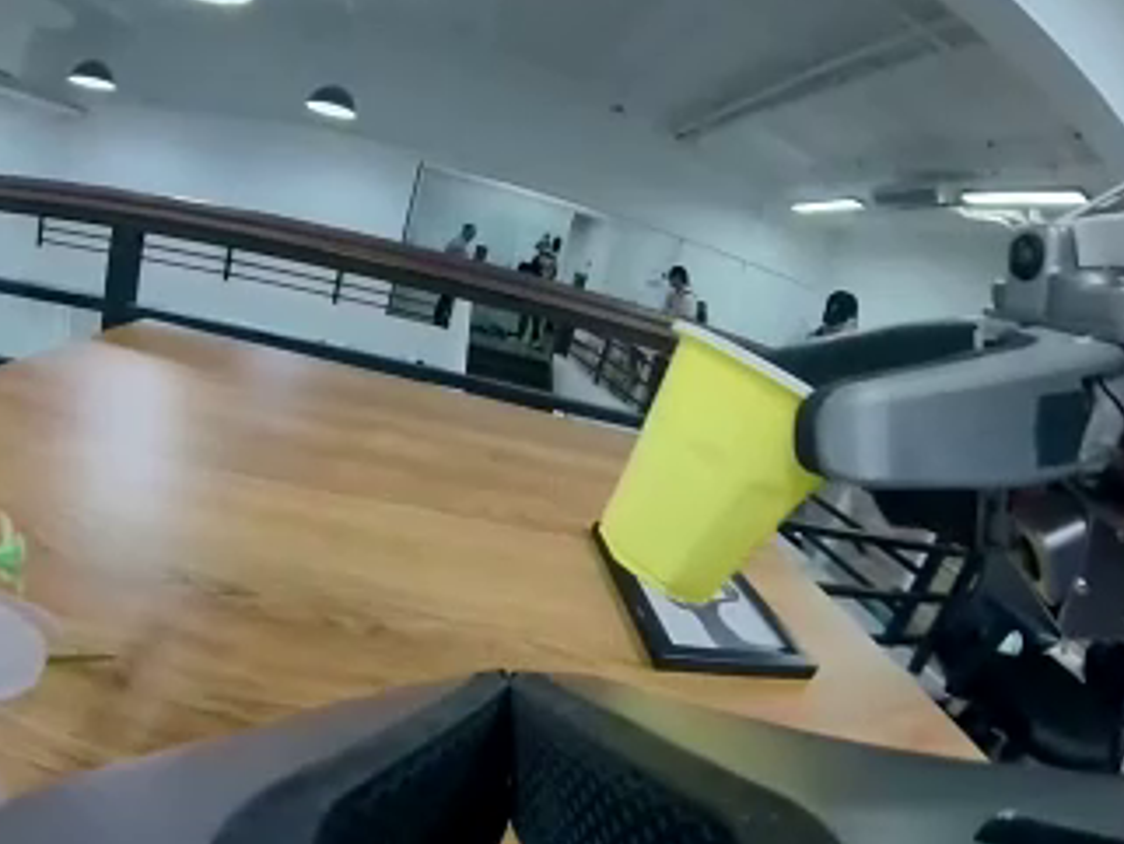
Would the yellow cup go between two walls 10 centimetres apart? yes
